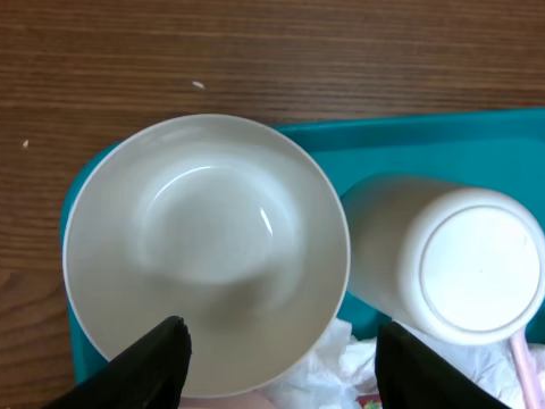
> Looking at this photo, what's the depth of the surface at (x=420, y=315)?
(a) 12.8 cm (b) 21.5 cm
a
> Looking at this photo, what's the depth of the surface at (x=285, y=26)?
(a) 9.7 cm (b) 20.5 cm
b
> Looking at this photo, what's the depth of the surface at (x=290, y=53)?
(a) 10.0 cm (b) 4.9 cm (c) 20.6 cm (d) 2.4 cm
c
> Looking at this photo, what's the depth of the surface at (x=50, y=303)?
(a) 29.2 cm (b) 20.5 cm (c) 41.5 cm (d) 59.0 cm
b
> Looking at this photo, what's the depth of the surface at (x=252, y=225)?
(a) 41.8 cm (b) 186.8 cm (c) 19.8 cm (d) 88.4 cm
c
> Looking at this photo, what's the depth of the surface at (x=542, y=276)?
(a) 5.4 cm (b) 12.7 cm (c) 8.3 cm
b
